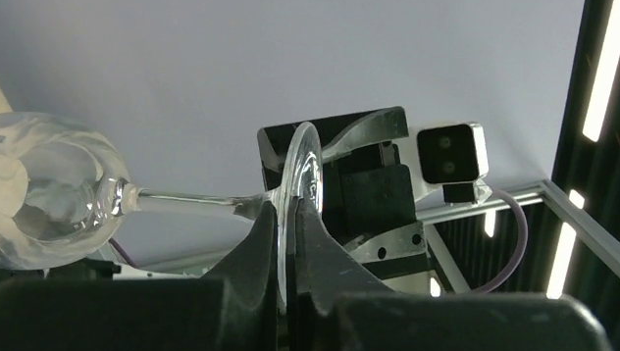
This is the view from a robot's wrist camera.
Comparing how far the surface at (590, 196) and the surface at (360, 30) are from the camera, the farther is the surface at (590, 196).
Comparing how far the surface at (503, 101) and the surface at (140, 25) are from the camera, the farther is the surface at (503, 101).
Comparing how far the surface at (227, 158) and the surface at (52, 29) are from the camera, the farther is the surface at (227, 158).
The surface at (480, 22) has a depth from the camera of 70.5 cm.
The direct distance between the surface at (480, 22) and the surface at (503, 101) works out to 16.9 cm.
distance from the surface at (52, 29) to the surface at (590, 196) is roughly 269.0 cm
